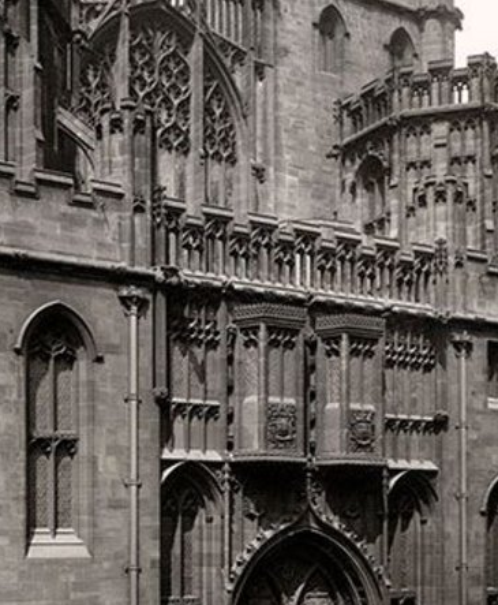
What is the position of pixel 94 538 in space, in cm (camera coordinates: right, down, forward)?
(-276, 422, 2063)

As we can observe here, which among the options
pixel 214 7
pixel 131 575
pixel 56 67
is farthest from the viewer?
pixel 214 7

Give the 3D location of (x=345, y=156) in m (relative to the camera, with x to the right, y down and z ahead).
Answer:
(2.70, -4.11, 32.69)

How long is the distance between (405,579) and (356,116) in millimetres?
13005

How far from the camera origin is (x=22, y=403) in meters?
19.9

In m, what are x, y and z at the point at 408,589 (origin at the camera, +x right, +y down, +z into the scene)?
(3.47, 6.26, 25.89)

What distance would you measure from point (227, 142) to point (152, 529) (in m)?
13.6

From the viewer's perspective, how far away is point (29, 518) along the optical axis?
2019 centimetres

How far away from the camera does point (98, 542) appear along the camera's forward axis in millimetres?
20637

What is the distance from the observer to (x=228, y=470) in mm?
22861

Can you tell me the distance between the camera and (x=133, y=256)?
21.4 metres

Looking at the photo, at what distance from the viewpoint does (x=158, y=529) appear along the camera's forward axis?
70.3 feet

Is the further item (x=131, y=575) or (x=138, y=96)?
(x=138, y=96)

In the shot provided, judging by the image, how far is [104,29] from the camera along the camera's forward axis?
95.8 ft

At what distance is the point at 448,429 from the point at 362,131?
30.3 feet

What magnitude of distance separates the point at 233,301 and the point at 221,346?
95cm

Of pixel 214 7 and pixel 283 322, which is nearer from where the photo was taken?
pixel 283 322

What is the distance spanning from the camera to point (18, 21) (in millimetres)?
22869

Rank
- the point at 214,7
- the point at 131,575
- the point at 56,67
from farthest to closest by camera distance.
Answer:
the point at 214,7
the point at 56,67
the point at 131,575

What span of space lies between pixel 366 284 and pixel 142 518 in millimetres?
7753

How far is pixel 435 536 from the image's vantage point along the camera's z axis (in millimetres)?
26181

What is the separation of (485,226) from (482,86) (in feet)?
11.5

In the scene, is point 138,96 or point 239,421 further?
point 138,96
